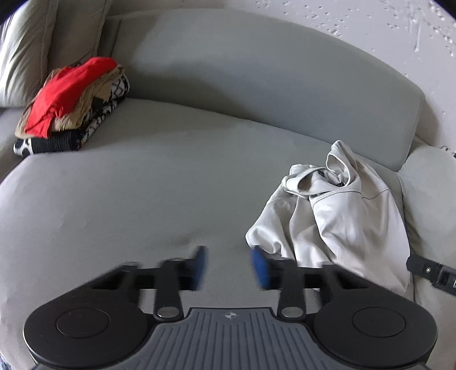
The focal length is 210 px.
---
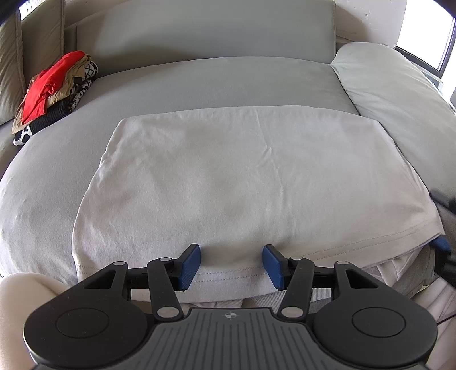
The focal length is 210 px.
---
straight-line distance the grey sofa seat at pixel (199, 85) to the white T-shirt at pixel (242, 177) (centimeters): 24.7
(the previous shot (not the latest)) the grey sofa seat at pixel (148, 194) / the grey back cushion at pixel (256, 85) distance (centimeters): 32.3
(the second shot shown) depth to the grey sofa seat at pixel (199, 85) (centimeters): 35.2
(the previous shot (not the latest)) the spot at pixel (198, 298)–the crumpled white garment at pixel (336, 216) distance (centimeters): 17.2
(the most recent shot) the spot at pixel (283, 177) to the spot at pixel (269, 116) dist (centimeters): 11.9
